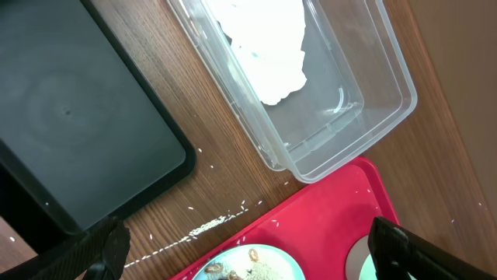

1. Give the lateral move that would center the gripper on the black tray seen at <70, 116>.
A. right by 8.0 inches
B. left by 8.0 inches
B
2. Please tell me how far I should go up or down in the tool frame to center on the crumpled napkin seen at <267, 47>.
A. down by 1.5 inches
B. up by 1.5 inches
B
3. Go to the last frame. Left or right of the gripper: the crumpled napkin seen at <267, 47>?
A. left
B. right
B
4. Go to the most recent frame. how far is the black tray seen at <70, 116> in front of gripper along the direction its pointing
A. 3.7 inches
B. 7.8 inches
B
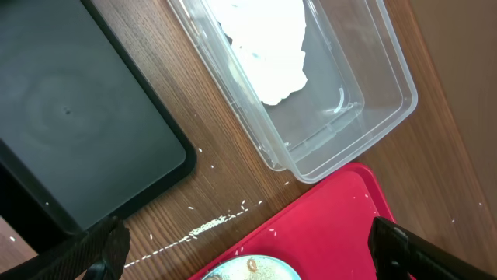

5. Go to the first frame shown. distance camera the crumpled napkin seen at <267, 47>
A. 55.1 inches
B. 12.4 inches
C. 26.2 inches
B
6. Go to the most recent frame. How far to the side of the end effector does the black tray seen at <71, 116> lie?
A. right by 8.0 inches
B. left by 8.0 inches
B
